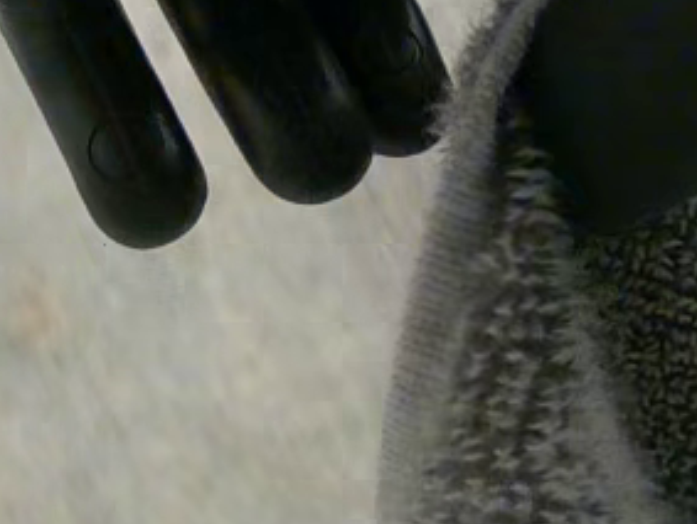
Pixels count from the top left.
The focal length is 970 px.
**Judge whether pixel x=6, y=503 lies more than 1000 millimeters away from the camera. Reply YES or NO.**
NO

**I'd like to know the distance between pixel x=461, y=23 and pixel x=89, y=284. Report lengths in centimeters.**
About 32.0 centimeters

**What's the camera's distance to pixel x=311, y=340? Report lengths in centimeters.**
About 67.3 centimeters

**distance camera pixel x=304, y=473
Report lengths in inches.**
About 26.4 inches

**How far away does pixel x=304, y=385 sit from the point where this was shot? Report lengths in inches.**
About 26.5 inches

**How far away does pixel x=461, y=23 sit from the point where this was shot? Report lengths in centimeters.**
About 70.2 centimeters

